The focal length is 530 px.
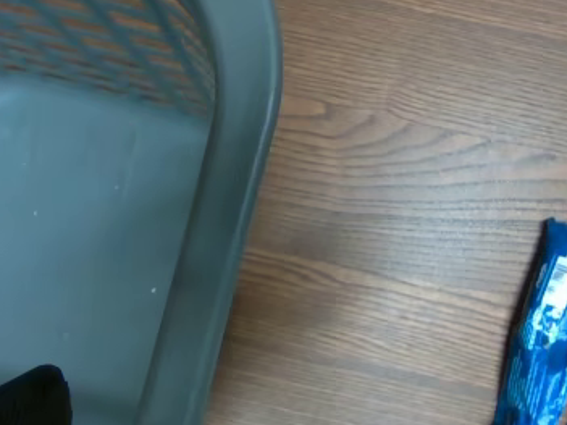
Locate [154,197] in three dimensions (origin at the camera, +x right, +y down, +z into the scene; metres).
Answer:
(-0.100, -0.011, 0.425)

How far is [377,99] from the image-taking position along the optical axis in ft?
1.346

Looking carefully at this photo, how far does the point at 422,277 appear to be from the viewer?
405mm

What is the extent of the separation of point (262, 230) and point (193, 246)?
28.6cm

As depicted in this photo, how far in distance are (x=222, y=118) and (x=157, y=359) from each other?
2.47 inches

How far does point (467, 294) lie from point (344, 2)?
252 mm

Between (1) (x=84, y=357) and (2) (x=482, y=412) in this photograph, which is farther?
(1) (x=84, y=357)

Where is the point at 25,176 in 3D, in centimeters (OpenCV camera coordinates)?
(-20.2, -2.8, 43.6)

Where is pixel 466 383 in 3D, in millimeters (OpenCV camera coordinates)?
(144, 135, 401)

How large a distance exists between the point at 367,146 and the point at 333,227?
2.72 inches

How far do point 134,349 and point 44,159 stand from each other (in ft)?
0.546

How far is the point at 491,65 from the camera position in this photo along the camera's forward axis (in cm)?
40.0

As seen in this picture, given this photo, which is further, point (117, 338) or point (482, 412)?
point (117, 338)

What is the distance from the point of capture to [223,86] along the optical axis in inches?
5.32

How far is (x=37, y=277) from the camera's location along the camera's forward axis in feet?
1.426

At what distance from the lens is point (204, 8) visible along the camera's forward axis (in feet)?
0.446

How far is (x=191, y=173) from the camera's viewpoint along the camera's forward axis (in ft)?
1.385

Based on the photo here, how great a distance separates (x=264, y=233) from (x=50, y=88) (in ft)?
0.663

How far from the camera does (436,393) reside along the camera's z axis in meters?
0.403

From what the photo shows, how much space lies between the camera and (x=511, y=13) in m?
0.399
